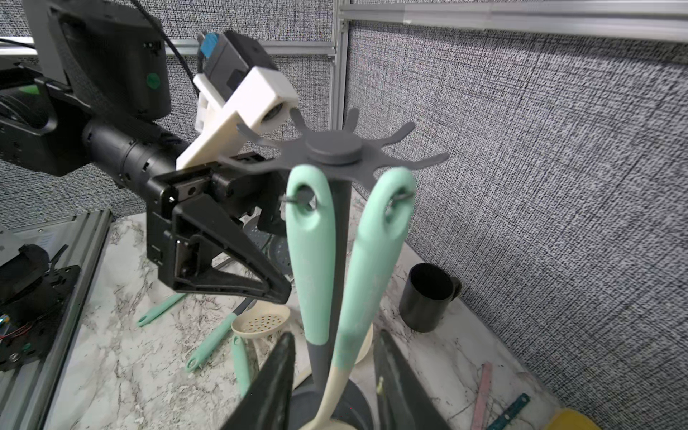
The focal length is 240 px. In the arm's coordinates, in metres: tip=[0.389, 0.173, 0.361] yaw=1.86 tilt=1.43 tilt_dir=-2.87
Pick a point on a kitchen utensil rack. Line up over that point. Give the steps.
Kitchen utensil rack: pixel (335, 143)
Spot straight below the gripper: below the image
Gap right in the image ≈ -0.004 m
Gap up in the image ≈ 0.060 m
Image right, in the arm's axes = (cos(yaw), sin(yaw)) = (cos(1.86), sin(1.86)) = (-0.285, 0.958)
Image up, in the arm's axes = (-sin(yaw), cos(yaw)) = (-0.958, -0.285)
Move = gap right × image right + gap up × image up = -0.004 × (-0.285, 0.958) + 0.060 × (-0.958, -0.285) = (-0.056, -0.021) m
New position = tip + move = (0.389, 0.173) + (-0.056, -0.021) = (0.333, 0.152) m
Distance to move = √((-0.056)² + (-0.021)²) = 0.060 m
Lined up before moving (within 0.02 m)? 0.060 ≥ 0.02, so no
